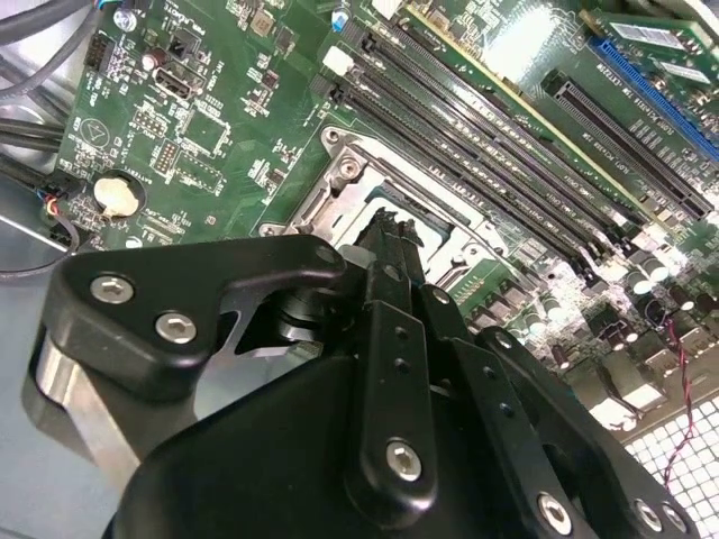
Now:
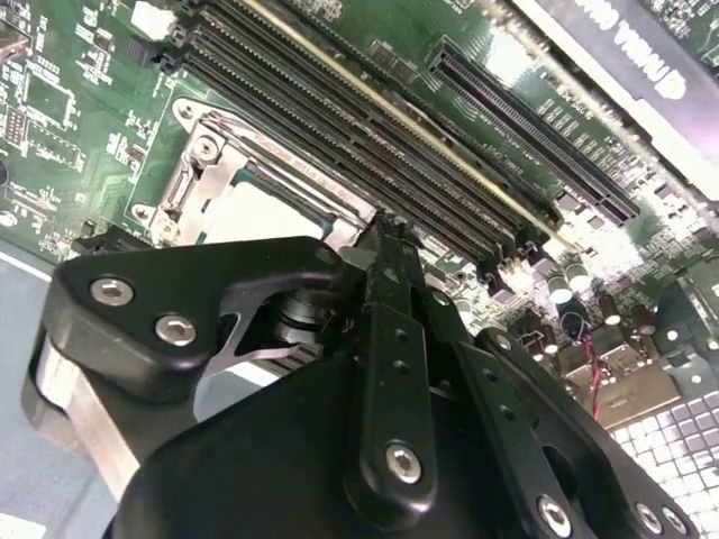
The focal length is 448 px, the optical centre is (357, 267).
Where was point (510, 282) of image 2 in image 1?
[606, 275]
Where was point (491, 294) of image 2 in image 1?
[586, 288]
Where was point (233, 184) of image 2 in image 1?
[367, 201]
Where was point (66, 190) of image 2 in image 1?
[199, 213]
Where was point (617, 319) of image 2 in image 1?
[691, 305]
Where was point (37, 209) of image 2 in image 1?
[165, 233]
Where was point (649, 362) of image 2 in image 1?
[717, 342]
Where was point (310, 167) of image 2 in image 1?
[434, 183]
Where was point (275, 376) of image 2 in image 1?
hidden
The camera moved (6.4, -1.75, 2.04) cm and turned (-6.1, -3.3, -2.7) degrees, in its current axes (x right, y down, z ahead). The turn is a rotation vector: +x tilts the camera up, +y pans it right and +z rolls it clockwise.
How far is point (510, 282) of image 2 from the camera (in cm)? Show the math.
Same point in image 1: (606, 275)
Lens distortion: small
Corrected for the turn = (606, 275) rotated by (6.1, 3.3, 2.7) degrees = (642, 239)
Parallax in x = 642 - 510 = 132 px
Pixels from centre = 642 - 357 = 285 px
Depth = (focal length * move right - pixels from centre * move ahead) / parallax = (448 * 6.4 - 285 * 2.04) / 132 = (2867.2 - 581.4) / 132 = 2285.8 / 132 = 17.3 cm
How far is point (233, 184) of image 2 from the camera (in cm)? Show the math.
Same point in image 1: (367, 201)
Lens distortion: small
Corrected for the turn = (367, 201) rotated by (6.1, 3.3, 2.7) degrees = (398, 152)
Parallax in x = 398 - 233 = 165 px
Pixels from centre = 398 - 357 = 41 px
Depth = (focal length * move right - pixels from centre * move ahead) / parallax = (448 * 6.4 - 41 * 2.04) / 165 = (2867.2 - 83.64) / 165 = 2783.56 / 165 = 16.9 cm
